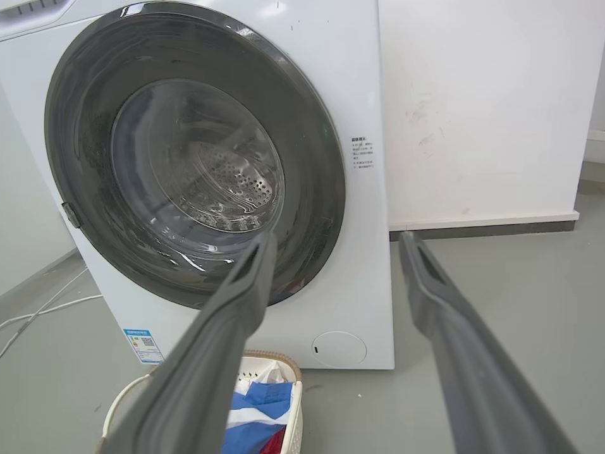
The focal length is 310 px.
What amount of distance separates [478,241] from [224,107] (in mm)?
972

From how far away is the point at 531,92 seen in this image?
85.1 cm

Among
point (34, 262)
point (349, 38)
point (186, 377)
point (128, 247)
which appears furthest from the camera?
point (34, 262)

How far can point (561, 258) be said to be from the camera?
2.941 feet

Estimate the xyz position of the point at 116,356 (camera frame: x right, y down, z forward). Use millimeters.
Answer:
(-504, 350, 885)

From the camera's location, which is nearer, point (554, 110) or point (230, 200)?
point (230, 200)

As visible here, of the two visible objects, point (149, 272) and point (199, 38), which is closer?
point (199, 38)

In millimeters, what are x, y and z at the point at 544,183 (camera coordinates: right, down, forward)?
(805, -145, 961)

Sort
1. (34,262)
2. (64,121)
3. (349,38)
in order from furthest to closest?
(34,262) > (64,121) > (349,38)

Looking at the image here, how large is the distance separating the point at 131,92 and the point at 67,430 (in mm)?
722

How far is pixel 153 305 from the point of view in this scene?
2.246 ft

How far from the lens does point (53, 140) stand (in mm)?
510

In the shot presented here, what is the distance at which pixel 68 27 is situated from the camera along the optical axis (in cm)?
45.8

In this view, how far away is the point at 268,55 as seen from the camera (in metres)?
0.372

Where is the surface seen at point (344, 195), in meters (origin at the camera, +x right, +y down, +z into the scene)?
(0.059, -0.044, 0.438)

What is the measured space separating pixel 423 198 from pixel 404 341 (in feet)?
1.754

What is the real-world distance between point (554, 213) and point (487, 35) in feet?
2.089

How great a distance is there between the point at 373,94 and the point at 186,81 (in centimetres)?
26.0

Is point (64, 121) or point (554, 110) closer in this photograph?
point (64, 121)

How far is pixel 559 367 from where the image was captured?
1.960 ft

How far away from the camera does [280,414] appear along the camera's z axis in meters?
0.533

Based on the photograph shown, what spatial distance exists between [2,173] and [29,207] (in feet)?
0.487

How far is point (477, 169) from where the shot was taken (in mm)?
989
